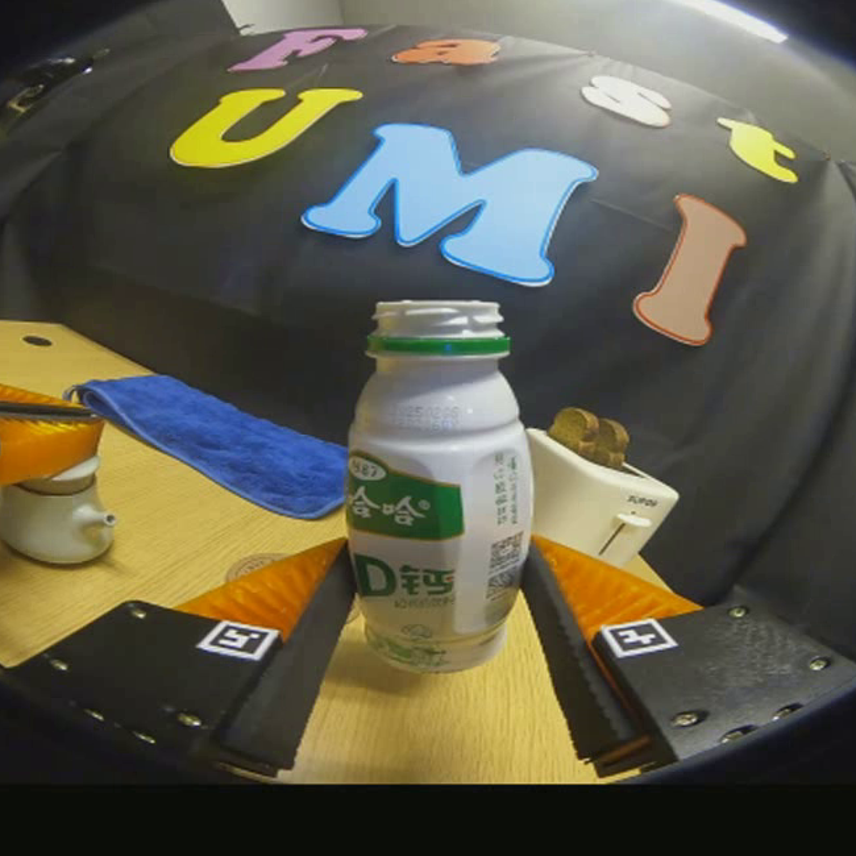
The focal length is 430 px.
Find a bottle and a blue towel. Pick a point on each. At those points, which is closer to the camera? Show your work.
Bottle: at (441, 462), depth ≈ 10.5 cm
Blue towel: at (278, 465), depth ≈ 42.0 cm
Depths: 10.5 < 42.0
Answer: bottle
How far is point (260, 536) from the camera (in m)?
0.307
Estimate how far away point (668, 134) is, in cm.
45.8
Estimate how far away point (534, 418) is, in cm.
56.6
